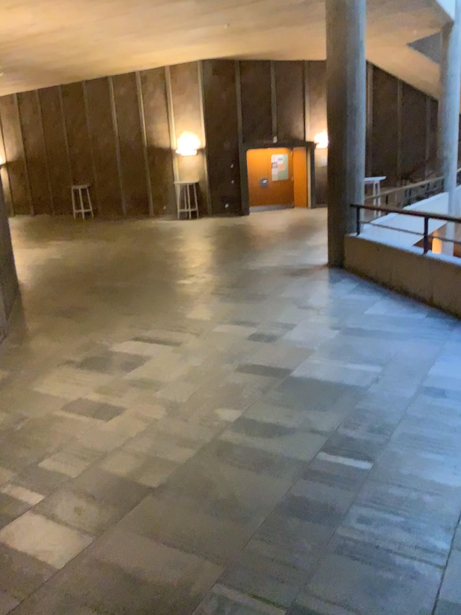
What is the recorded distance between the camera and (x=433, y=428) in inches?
124

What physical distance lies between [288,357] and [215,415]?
1152 mm

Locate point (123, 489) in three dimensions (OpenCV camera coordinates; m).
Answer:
(-0.54, 0.92, 2.74)

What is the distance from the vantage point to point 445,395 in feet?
11.8

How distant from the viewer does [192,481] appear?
2.77m

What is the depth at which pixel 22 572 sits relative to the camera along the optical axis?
7.18ft

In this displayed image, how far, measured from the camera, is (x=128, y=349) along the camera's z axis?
4.80m

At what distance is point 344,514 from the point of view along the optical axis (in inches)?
96.3

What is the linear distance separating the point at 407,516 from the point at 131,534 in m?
1.23

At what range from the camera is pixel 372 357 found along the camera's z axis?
4329 mm

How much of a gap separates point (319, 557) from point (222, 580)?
40cm

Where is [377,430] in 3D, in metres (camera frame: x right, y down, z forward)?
(0.86, 0.72, 3.16)

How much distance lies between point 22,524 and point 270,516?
3.74 feet

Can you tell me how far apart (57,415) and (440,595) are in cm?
253

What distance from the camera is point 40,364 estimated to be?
15.0 feet

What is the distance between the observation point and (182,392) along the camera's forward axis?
12.6 ft

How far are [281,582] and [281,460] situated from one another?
86 cm

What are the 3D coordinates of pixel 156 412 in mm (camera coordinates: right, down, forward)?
(-485, 695, 3561)
